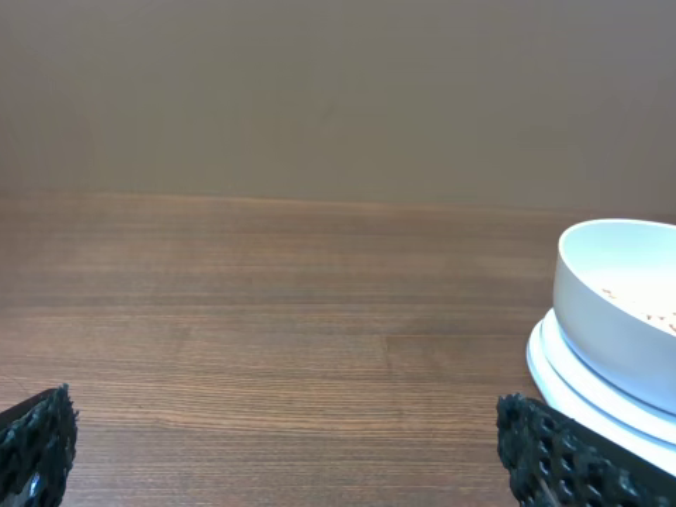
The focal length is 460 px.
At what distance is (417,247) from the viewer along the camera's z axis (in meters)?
0.525

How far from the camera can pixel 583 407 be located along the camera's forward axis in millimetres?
304

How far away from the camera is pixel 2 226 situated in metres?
0.480

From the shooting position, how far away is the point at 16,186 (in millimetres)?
576

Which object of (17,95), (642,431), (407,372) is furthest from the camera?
(17,95)

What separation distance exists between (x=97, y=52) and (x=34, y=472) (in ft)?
1.829

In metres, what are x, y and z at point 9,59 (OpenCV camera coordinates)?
(-0.386, -0.228, 0.502)

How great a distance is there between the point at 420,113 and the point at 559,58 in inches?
6.64

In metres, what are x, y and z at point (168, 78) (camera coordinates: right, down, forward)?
(-0.203, -0.209, 0.529)

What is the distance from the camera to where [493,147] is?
0.604 m

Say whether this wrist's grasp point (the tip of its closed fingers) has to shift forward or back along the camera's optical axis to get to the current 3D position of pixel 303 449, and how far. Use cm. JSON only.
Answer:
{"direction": "forward", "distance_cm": 18.4}

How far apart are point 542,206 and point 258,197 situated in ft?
1.282

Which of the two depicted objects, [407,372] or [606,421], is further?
[407,372]

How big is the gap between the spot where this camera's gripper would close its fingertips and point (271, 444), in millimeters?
206

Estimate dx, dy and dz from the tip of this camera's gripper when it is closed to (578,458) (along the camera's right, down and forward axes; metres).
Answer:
(0.048, -0.001, -0.018)

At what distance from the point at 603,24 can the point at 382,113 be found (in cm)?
26.2

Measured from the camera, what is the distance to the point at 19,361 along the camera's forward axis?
314 mm

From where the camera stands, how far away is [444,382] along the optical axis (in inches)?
13.53

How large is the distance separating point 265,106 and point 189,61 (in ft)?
0.334

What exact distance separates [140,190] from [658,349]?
1.865 ft

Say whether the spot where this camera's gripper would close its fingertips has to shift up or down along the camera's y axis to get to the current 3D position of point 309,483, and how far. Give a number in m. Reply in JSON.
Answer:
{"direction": "down", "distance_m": 0.098}

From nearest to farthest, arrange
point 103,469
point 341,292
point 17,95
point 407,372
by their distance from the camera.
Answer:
point 103,469, point 407,372, point 341,292, point 17,95

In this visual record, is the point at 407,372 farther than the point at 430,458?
Yes

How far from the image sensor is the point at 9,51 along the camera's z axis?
49.8 centimetres

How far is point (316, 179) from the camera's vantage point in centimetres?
60.8

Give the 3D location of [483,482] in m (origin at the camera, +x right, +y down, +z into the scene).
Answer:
(0.085, 0.135, 0.275)

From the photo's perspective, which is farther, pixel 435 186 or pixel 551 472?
pixel 435 186
